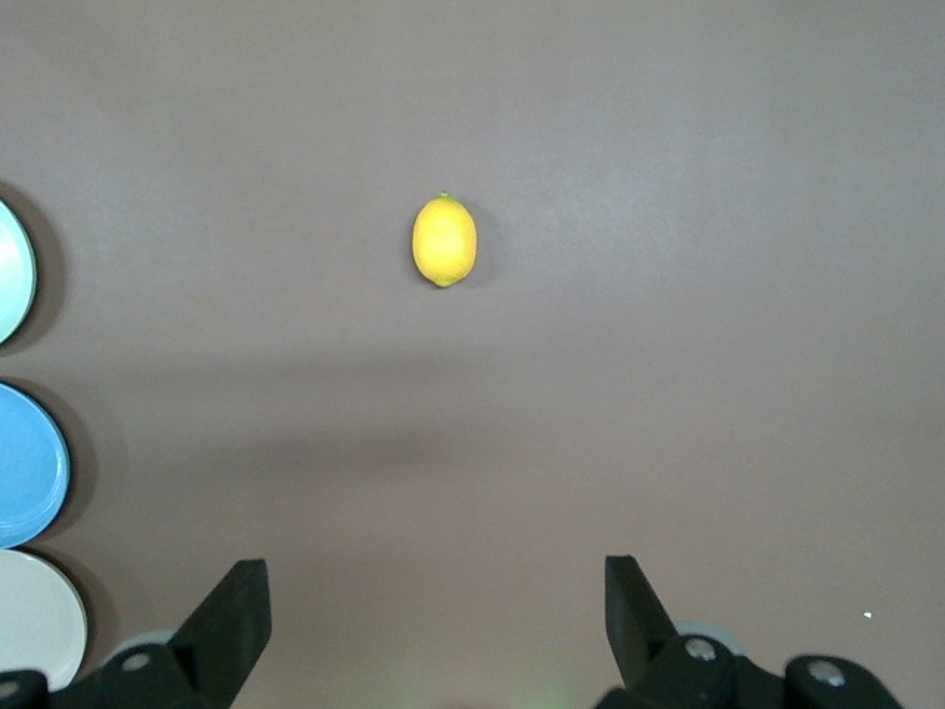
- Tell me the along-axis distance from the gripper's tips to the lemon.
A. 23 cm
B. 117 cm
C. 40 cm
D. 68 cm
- C.
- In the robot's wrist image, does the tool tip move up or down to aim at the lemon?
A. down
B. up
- B.
